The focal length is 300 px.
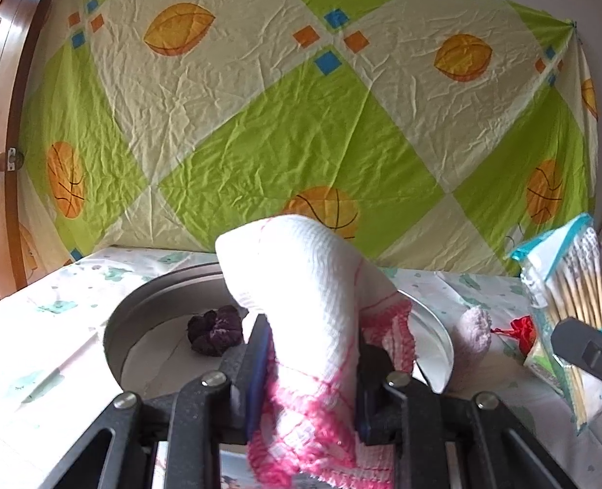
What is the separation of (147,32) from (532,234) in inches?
37.36

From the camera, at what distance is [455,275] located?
0.557m

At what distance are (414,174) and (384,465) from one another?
0.501m

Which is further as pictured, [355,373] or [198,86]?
[198,86]

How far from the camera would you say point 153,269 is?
1.523 ft

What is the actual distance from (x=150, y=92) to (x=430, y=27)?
0.552 meters

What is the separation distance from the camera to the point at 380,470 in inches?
3.42

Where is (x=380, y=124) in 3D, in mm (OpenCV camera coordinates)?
(139, -211, 480)

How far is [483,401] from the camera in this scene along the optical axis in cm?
6.2

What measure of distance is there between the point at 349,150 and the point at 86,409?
50.5 cm

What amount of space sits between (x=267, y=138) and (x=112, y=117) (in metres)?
0.321

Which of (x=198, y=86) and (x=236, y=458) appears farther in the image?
(x=198, y=86)

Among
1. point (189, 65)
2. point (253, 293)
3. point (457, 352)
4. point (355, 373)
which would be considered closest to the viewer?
point (355, 373)

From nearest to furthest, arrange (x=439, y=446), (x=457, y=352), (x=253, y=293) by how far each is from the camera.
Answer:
(x=439, y=446)
(x=253, y=293)
(x=457, y=352)

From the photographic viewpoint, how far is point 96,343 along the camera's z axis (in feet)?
0.787

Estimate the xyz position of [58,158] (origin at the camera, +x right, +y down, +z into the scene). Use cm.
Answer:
(-53.2, -19.0, 47.1)

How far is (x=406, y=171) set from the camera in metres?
0.504

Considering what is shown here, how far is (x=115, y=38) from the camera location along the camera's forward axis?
0.413m

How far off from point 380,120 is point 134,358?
1.635ft

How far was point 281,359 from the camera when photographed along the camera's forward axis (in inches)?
3.37

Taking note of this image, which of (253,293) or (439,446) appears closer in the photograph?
(439,446)

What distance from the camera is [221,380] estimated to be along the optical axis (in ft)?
0.248

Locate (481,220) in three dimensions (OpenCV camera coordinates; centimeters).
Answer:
(38.9, -5.2, 55.5)
